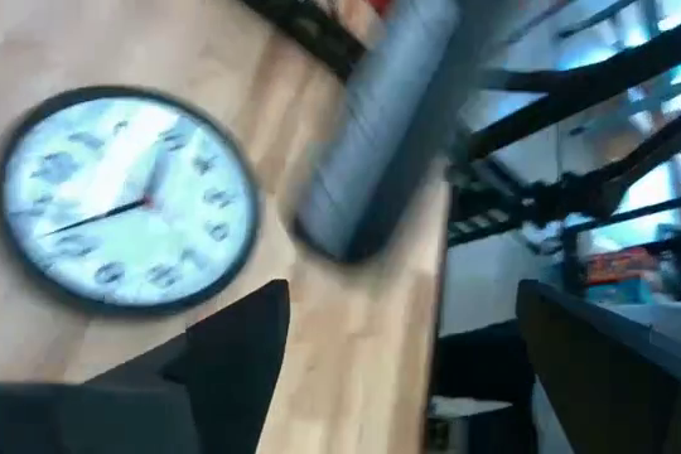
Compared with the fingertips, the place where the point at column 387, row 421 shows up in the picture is lower.
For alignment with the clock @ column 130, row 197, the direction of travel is left.
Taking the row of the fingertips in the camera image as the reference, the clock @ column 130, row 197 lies above it.
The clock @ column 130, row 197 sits 0.346 m from the camera.
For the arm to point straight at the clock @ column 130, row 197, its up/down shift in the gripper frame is 0.036 m down.
